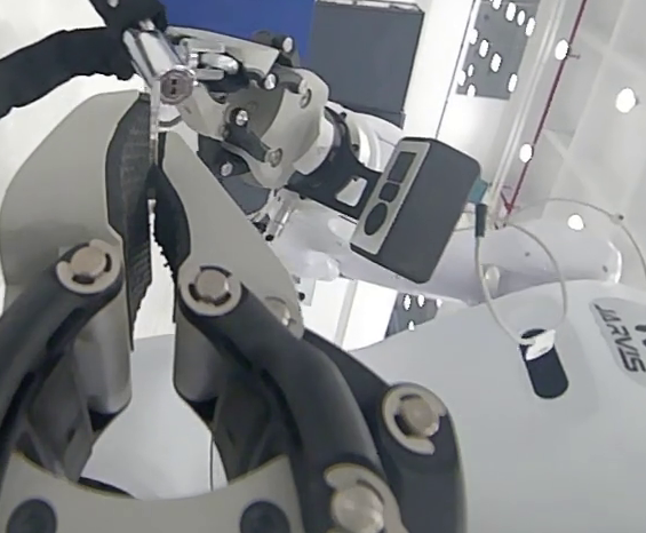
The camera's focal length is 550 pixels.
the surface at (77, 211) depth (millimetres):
95
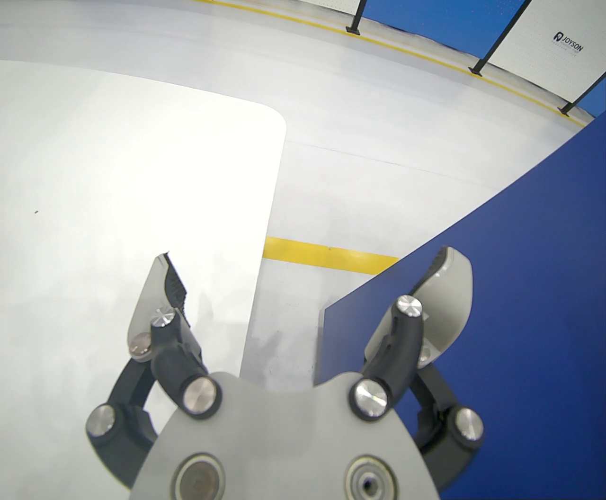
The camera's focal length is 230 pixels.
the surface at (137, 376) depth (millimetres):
75
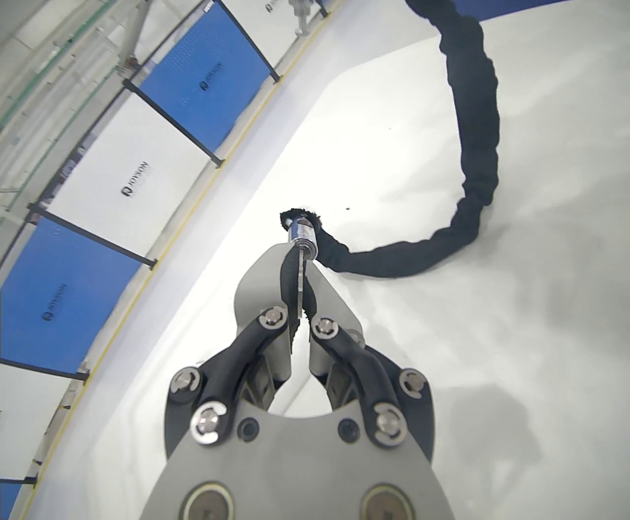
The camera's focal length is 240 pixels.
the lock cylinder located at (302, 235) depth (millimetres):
142
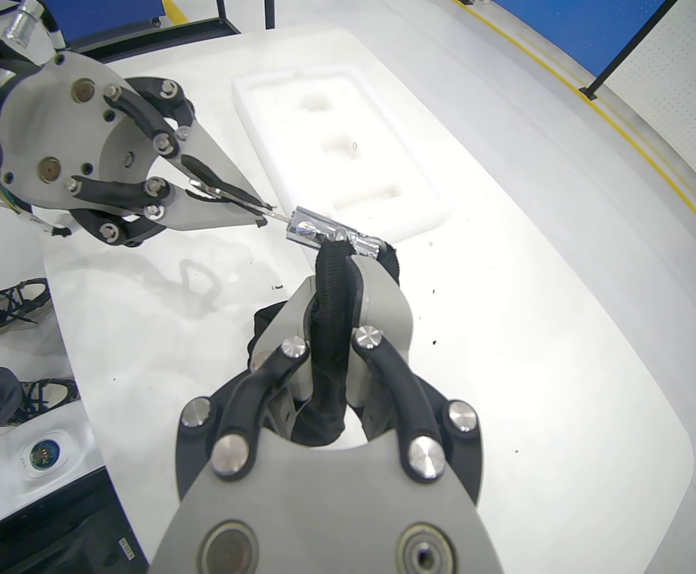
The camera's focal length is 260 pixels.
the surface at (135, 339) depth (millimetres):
251
